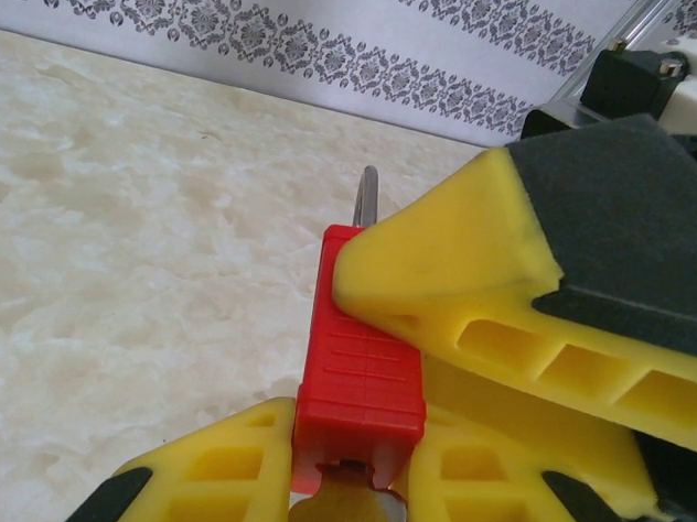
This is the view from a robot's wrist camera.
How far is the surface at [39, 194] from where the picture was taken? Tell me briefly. The camera is separated from the surface at [39, 194] by 33.9 centimeters.
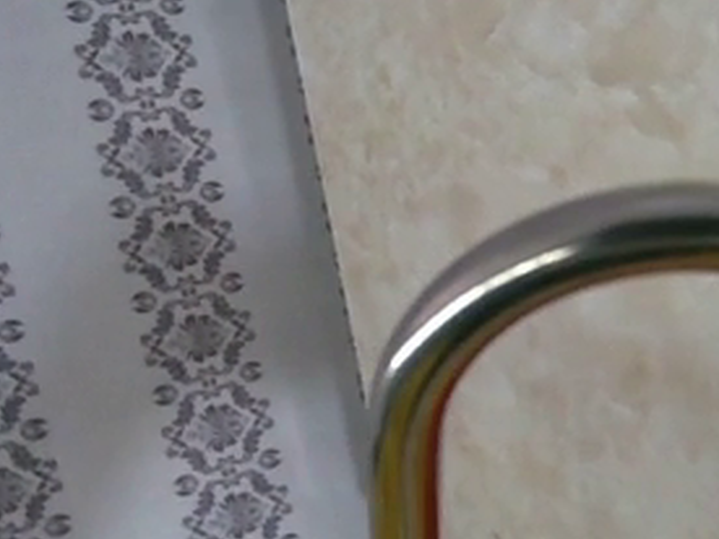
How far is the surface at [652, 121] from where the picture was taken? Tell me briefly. The camera is separated from the surface at [652, 121] by 34.1 centimeters.
